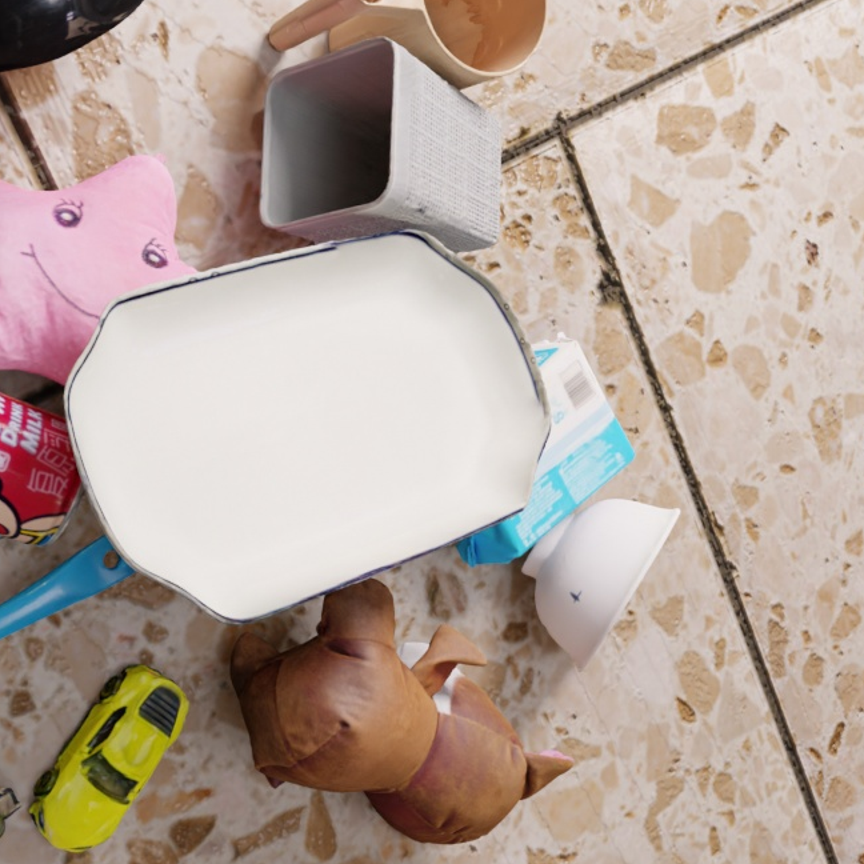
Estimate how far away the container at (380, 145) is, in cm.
67.3
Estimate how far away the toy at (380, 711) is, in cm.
68.9
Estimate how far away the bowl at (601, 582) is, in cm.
76.5
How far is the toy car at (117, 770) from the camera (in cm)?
65.3
